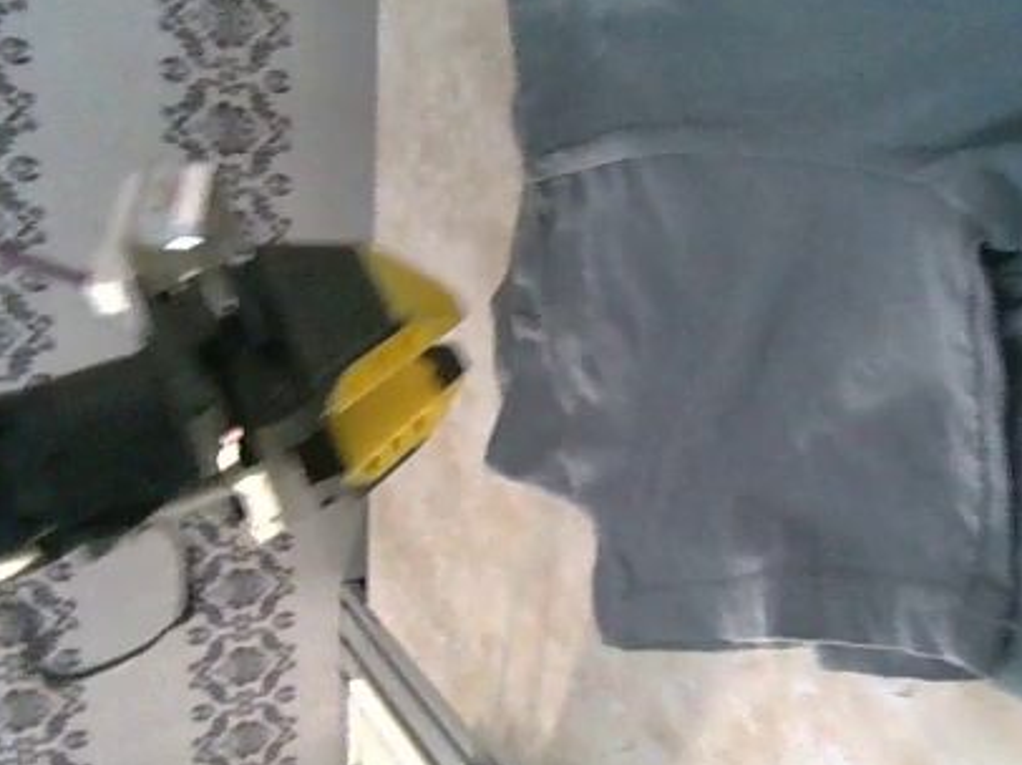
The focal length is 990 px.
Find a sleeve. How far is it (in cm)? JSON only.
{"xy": [763, 431], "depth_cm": 31.7}
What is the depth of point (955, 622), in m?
0.260
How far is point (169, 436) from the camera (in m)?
0.307
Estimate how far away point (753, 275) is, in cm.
31.3
